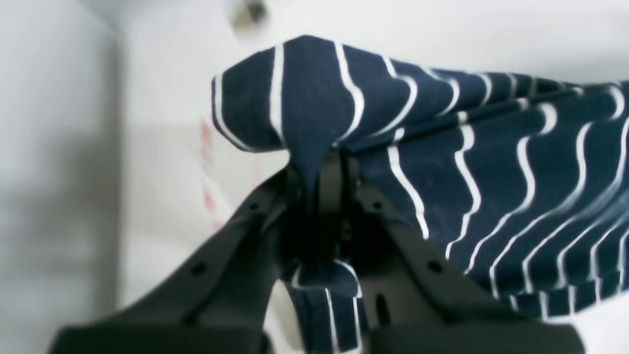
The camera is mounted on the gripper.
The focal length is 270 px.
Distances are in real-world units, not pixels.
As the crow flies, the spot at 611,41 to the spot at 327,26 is thirty-six centimetres.
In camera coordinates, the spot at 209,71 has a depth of forty-seven centimetres.
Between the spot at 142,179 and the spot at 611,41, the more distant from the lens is the spot at 142,179.
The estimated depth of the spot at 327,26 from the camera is forty-two centimetres.
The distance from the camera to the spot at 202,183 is forty-one centimetres.
